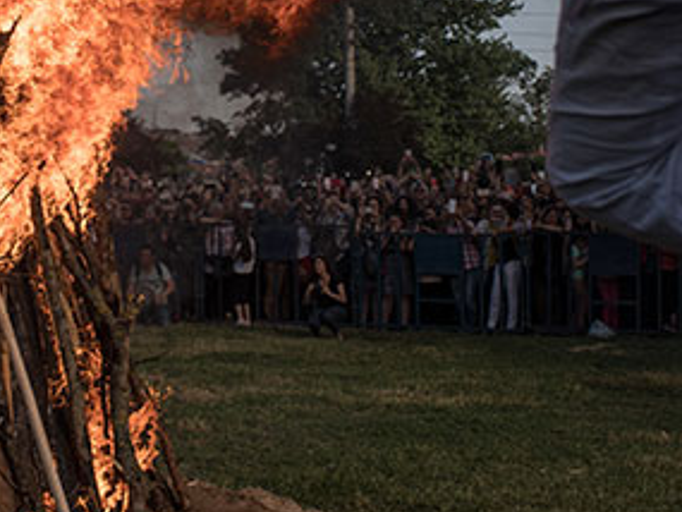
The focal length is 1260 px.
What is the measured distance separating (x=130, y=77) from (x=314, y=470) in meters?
3.69

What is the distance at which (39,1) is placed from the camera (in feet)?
18.0

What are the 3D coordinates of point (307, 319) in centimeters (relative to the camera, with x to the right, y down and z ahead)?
(-52, 95, 1925)

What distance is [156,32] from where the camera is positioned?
19.9 ft

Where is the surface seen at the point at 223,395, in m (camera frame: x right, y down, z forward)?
(-1.12, 1.32, 12.08)

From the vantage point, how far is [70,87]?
576 centimetres

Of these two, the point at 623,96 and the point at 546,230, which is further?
the point at 546,230

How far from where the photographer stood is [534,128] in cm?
5173

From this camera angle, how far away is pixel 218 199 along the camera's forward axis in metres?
21.2

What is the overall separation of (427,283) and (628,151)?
16.8 metres

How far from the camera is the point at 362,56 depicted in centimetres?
4669

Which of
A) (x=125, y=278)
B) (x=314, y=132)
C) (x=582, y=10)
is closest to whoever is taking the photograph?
(x=582, y=10)

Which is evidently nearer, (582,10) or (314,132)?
(582,10)

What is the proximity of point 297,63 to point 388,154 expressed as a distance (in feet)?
16.6

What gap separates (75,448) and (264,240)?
13740 mm

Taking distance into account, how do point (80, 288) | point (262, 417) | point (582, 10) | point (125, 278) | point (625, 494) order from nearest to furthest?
point (582, 10), point (80, 288), point (625, 494), point (262, 417), point (125, 278)

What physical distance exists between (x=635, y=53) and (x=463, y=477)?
7.30 meters

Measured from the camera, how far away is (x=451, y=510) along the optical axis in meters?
7.70

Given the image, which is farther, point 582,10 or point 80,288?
point 80,288

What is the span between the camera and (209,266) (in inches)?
793

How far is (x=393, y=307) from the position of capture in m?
18.6

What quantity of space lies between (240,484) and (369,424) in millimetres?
2469

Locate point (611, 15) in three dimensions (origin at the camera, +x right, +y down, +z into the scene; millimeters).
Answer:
(323, -288, 1512)
